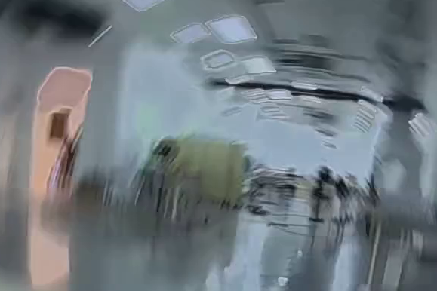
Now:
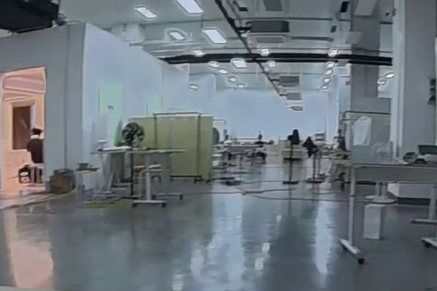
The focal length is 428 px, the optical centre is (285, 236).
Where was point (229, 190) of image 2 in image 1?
[254, 219]
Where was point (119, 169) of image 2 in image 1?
[148, 185]
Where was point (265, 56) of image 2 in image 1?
[302, 89]
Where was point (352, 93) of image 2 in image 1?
[386, 138]
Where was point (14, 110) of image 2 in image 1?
[51, 116]
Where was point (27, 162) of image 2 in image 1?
[58, 169]
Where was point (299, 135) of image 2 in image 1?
[330, 172]
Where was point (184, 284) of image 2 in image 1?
out of view
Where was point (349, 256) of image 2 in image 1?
out of view
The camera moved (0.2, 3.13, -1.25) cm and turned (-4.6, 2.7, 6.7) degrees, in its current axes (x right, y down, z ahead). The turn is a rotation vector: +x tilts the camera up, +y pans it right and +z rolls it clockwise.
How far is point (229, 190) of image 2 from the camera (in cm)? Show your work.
Same point in image 1: (254, 219)
Lens distortion: small
With the camera's turn undone = (254, 219) rotated by (4.6, -2.7, -6.7) degrees = (230, 189)
Disparity in x = 230 - 229 = 1 px, too small to triangulate
Depth by eye ~ 651.2 cm
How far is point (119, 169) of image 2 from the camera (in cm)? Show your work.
Same point in image 1: (148, 185)
Lens distortion: too large to triangulate
Depth by eye ~ 644.5 cm
